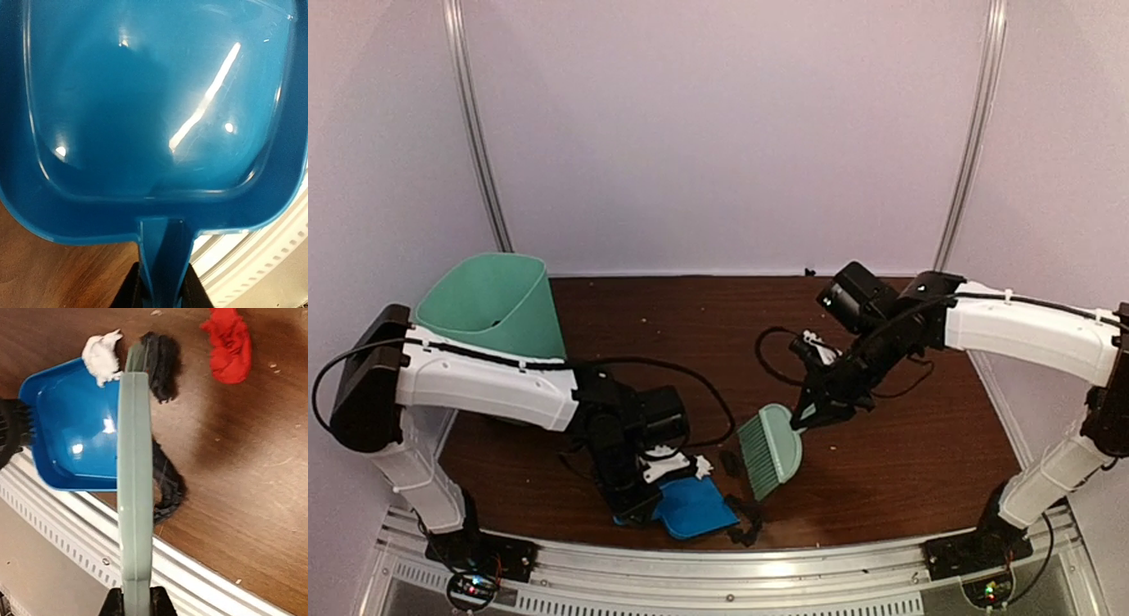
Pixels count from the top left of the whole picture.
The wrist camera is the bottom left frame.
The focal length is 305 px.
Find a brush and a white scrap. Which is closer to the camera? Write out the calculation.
Brush: pixel (134, 486), depth: about 8.5 cm
White scrap: pixel (102, 356), depth: about 24.4 cm
Compare the depths: 8.5 < 24.4
Closer: brush
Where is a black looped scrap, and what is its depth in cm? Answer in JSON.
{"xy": [171, 486], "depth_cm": 24.9}
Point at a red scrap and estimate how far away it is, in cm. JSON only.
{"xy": [228, 347], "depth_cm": 18.2}
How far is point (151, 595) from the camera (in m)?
0.08
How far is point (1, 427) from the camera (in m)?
0.20
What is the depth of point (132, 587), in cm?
8.0
